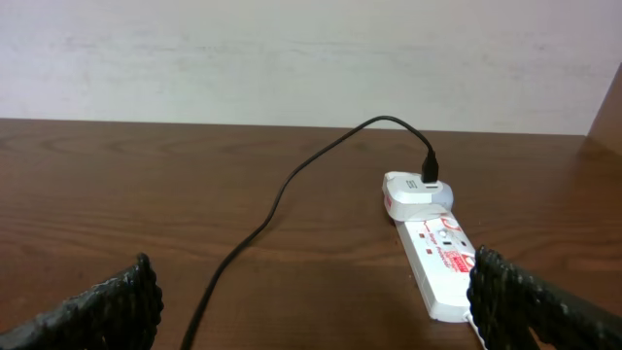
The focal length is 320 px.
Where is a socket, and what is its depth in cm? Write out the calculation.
Position in the image: (437, 254)
Edges: (407, 172), (466, 320)
Size in the image = √((466 - 407)² + (320 - 172)²) = 159 px
Real size ≈ 16.0 cm
Distance from the camera = focal length × real size / size in the image = 320 × 16.0 / 159 = 32.2 cm
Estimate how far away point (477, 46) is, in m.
0.543
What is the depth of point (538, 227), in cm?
37.7
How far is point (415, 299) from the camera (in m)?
0.284
